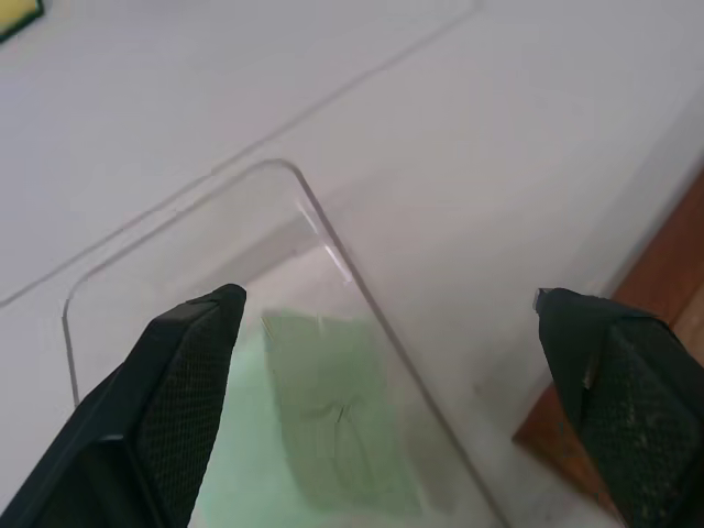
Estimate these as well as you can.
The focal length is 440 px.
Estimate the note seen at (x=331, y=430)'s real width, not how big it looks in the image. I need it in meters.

roughly 0.041 m

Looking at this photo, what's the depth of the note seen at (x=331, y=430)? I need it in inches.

That's 6.4 in.

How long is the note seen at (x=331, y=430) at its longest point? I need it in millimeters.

About 76 mm.

